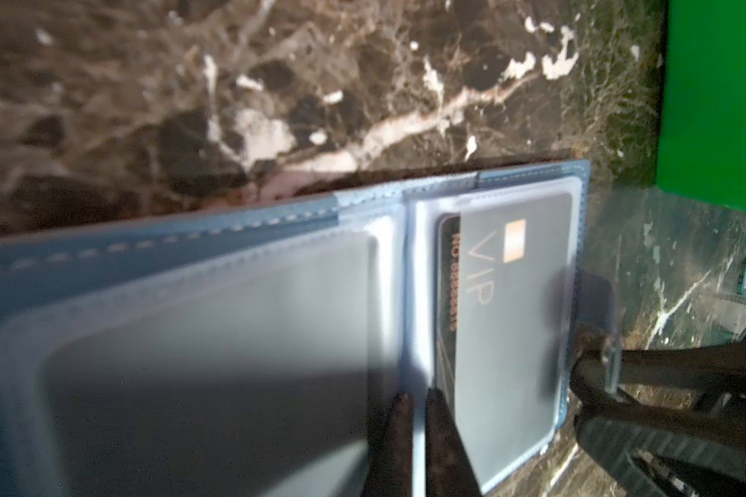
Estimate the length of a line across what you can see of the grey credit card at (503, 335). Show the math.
Physical size ~ 8.8 cm
Edge pixels: (501, 474), (506, 205)
Size in the image = sqrt((506 - 501)**2 + (474 - 205)**2) = 269 px
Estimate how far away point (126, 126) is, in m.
0.055
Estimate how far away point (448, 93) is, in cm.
9.2
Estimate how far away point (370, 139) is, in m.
0.080
